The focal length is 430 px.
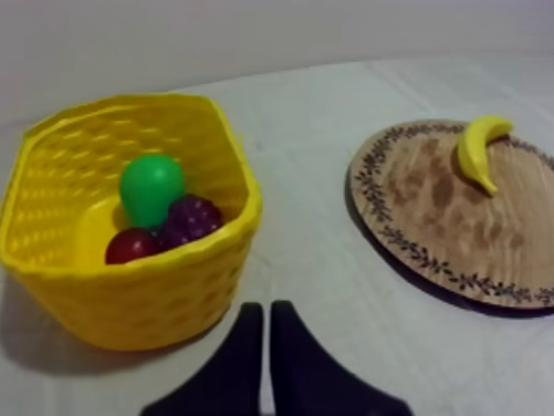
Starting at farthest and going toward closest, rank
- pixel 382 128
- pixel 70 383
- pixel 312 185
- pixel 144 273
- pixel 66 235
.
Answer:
pixel 382 128
pixel 312 185
pixel 66 235
pixel 70 383
pixel 144 273

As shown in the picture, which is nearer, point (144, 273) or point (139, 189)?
point (144, 273)

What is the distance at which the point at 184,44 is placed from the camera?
1.948 ft

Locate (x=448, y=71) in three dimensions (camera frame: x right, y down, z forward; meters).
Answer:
(0.286, -0.226, 0.644)

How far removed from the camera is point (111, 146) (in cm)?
39.9

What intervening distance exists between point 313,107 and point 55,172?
341mm

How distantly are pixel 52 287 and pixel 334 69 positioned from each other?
564 millimetres

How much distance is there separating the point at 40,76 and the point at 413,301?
57.9cm

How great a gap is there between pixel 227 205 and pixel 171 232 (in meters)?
0.056

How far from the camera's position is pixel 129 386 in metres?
0.266

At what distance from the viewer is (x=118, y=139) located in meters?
0.400

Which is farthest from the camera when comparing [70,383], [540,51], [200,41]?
[540,51]

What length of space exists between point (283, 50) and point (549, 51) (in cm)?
59.6

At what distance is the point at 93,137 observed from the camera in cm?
38.7

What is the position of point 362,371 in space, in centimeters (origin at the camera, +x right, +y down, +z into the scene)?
(6.0, 11.2, 27.6)

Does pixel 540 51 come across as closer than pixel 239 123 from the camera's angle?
No

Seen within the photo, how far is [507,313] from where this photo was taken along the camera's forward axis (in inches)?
11.69

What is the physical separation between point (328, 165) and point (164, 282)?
0.902ft

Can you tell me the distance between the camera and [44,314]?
12.40 inches

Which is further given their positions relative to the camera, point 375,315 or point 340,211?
point 340,211

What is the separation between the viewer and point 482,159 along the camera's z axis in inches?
16.06

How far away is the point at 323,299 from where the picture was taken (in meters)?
0.327

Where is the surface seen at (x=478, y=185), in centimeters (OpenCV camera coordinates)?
(20.5, -2.3, 40.2)
